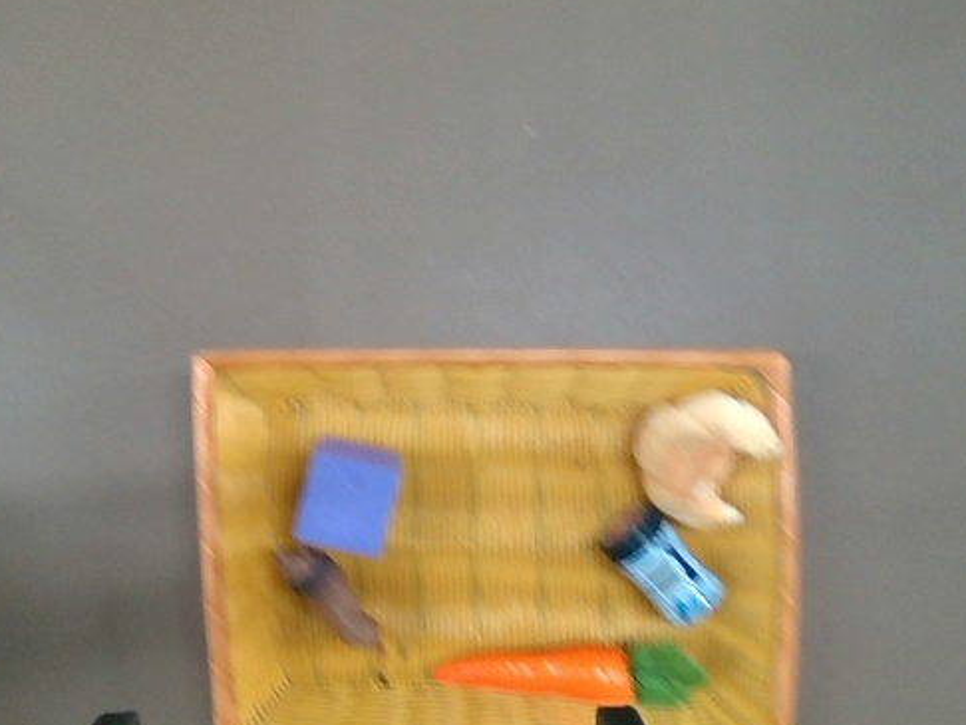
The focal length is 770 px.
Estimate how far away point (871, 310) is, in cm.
56.2
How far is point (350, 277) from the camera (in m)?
0.569
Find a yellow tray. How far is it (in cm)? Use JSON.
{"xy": [509, 437], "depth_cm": 56.9}
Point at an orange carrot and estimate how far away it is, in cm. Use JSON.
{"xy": [589, 674], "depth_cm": 55.3}
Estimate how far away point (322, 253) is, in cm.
56.9
